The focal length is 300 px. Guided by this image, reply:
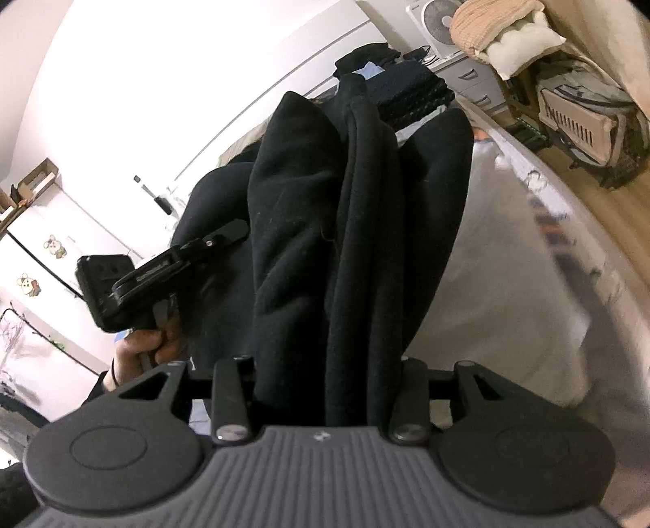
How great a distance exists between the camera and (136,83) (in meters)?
1.48

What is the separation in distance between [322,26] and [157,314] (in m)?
1.76

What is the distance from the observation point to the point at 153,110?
1692mm

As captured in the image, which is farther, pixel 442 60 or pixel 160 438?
pixel 442 60

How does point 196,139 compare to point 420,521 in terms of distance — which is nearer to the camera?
point 420,521

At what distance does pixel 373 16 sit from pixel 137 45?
1.53 metres

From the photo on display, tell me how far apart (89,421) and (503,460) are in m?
0.09

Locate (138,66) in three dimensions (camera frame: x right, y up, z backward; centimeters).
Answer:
(-125.6, 140.6, -140.2)

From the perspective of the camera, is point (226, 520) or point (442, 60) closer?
point (226, 520)

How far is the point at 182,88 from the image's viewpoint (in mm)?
1544

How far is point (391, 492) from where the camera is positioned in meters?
0.04

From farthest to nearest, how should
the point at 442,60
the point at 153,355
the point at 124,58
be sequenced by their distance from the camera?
the point at 124,58
the point at 442,60
the point at 153,355

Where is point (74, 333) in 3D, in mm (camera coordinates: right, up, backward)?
(-1994, -482, -1769)

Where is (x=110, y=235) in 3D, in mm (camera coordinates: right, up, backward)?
(-1661, 292, -1918)

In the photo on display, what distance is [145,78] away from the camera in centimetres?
147.2

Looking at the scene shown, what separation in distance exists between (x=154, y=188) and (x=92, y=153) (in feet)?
2.00

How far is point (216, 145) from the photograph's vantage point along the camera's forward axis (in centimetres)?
178.3

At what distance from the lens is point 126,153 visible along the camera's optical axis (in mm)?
1645

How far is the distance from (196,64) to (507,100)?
1768mm

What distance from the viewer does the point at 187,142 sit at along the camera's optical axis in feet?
5.92

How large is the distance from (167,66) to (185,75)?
16.7cm

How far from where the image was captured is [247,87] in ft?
5.09

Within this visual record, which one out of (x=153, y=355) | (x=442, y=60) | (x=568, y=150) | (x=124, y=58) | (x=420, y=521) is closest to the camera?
(x=420, y=521)
